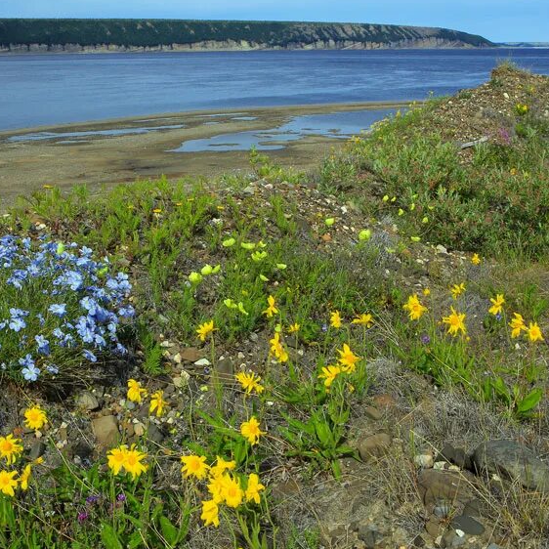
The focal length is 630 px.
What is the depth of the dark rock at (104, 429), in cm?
341.4
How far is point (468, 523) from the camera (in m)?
2.46
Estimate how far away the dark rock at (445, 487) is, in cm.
264.8
